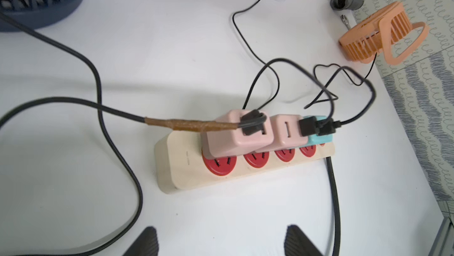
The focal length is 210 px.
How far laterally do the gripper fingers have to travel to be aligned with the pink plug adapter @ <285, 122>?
right 5.3 centimeters
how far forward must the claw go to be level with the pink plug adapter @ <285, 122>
9.4 centimeters
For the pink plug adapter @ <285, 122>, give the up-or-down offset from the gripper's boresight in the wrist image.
up 0.5 centimeters
